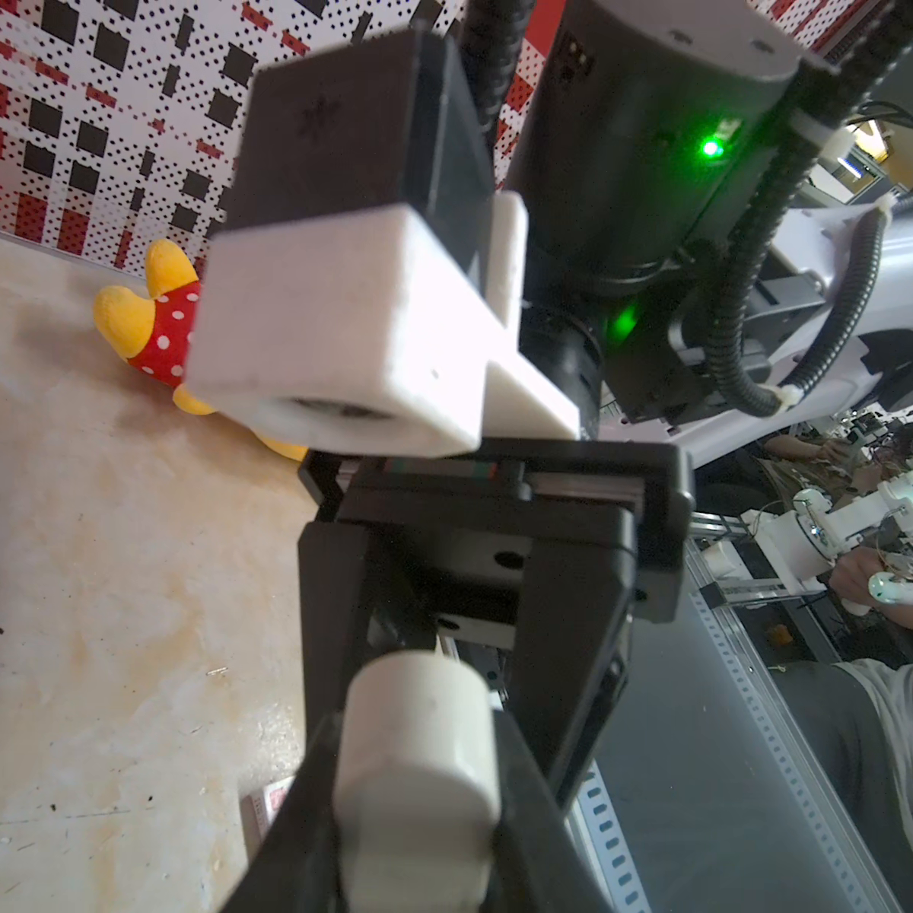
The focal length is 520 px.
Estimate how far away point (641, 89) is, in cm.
11.6
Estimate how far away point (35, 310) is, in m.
0.361
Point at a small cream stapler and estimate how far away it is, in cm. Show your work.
Position in the image: (415, 735)
Opposite edges: (333, 780), (499, 780)
Size in pixels = 499 − 333 = 166 px
True size ≈ 2.1 cm
Distance from the camera = focal length × true size / size in pixels = 520 × 2.1 / 166 = 6.6 cm
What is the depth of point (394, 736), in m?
0.064
